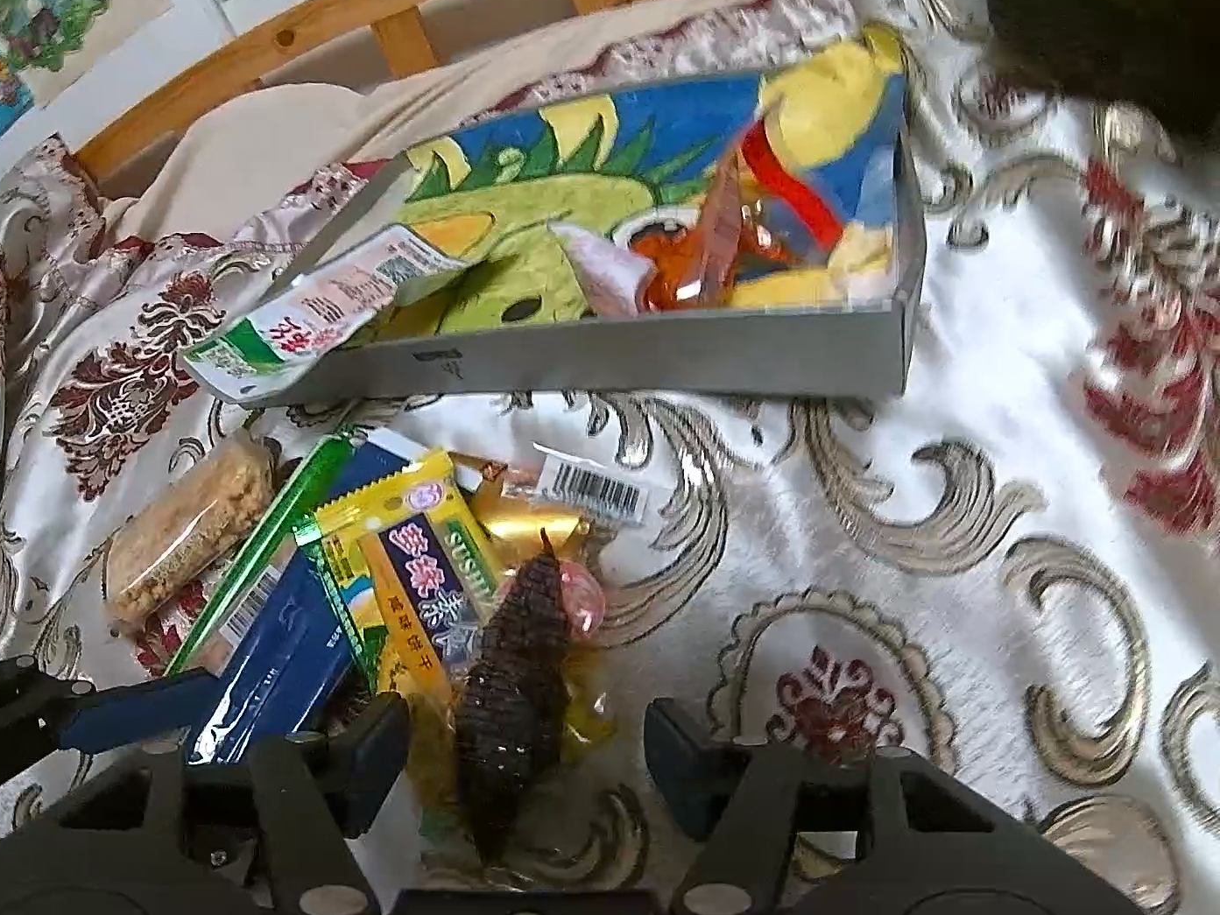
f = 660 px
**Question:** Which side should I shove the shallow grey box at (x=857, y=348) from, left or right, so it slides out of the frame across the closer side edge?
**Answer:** Left

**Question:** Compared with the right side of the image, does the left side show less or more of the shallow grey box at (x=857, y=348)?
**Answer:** Less

